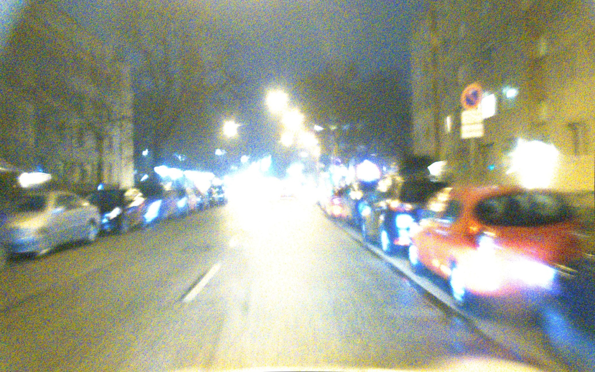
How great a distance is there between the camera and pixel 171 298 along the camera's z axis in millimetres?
6862

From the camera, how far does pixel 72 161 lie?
43322 millimetres

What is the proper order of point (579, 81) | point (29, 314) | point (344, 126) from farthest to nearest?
point (344, 126)
point (579, 81)
point (29, 314)

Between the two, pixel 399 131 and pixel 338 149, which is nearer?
pixel 338 149

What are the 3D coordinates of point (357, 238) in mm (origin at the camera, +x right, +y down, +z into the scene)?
(1583, 1523, 14487)

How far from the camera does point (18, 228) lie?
10242mm

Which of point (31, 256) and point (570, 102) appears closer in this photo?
point (31, 256)

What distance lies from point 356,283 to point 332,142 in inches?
1017

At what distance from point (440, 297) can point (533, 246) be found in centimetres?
217

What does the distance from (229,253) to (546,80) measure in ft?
56.6

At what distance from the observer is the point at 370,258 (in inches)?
418

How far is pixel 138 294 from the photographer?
23.0ft

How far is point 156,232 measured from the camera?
16456mm

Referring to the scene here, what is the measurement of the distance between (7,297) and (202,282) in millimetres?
2663

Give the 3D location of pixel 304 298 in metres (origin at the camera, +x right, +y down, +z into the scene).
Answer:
(0.02, 1.55, 7.03)

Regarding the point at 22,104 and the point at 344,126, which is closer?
the point at 344,126

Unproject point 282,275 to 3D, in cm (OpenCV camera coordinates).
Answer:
(-34, 151, 856)

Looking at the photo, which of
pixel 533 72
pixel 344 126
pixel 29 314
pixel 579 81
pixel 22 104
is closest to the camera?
pixel 29 314

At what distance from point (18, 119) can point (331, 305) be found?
35.5 meters

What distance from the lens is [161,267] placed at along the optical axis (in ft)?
31.0

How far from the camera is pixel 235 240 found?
1345 cm

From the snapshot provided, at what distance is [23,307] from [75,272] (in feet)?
8.54

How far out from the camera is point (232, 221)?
20429mm
